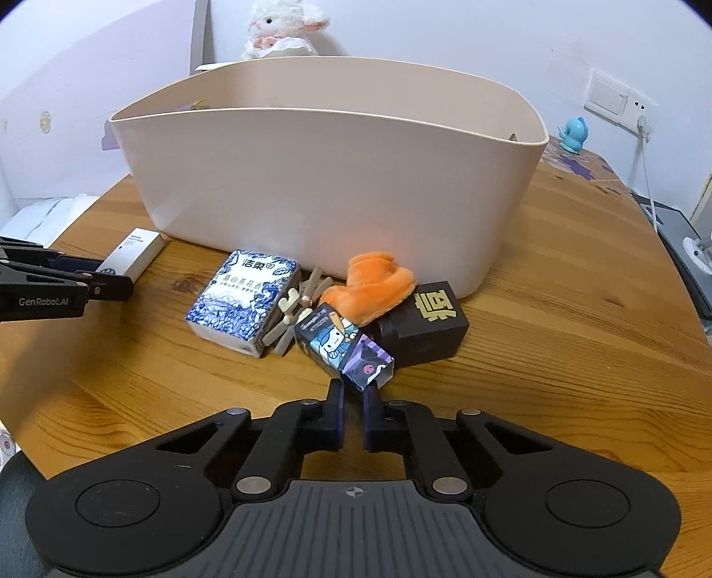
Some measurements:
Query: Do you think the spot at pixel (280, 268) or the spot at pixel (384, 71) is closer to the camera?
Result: The spot at pixel (280, 268).
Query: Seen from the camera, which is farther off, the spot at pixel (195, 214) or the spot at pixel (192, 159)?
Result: The spot at pixel (195, 214).
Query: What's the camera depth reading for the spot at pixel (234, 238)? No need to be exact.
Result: 0.21 m, roughly.
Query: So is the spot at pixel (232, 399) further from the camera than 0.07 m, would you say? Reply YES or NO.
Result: YES.
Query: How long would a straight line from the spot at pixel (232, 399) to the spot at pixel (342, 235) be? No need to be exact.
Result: My estimate is 0.11 m.
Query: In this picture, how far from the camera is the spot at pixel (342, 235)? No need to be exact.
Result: That's 0.18 m.
